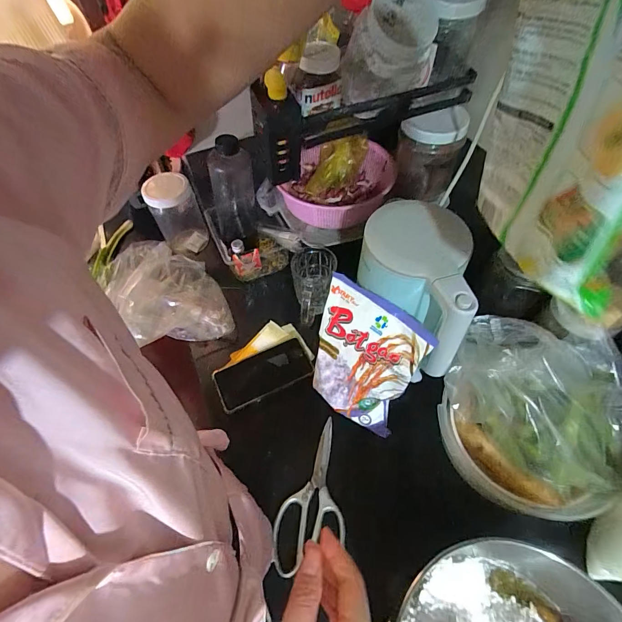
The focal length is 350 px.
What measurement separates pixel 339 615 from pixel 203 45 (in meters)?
0.374

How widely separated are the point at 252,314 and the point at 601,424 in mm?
605

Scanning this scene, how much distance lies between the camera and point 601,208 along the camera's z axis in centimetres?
19.2

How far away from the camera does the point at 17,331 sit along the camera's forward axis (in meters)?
0.172

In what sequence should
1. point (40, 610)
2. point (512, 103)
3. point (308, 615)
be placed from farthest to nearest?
point (512, 103) → point (308, 615) → point (40, 610)

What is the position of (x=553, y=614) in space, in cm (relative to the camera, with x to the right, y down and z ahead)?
(25.6, 32.0, 37.3)

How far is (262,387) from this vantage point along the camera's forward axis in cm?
58.9

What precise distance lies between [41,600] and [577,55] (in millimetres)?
385

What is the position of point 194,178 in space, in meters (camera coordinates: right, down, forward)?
(-0.236, -0.268, 0.717)

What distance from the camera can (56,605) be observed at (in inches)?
5.87

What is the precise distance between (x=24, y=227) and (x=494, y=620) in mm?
527

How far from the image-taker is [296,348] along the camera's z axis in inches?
24.66

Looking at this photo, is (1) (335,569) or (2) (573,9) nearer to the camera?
(2) (573,9)

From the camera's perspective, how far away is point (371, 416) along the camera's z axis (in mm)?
538

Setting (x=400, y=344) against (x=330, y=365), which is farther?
(x=330, y=365)

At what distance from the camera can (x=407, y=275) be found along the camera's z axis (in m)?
0.410

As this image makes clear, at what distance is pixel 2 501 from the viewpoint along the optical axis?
145mm

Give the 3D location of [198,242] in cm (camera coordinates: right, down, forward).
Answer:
(-25.3, -15.3, 79.6)

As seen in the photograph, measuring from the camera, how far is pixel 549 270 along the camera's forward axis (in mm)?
241

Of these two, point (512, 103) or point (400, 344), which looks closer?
point (512, 103)

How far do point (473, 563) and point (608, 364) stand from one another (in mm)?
295

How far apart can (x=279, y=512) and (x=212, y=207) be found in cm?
59.9

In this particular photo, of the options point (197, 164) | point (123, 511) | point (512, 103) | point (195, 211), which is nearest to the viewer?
point (123, 511)
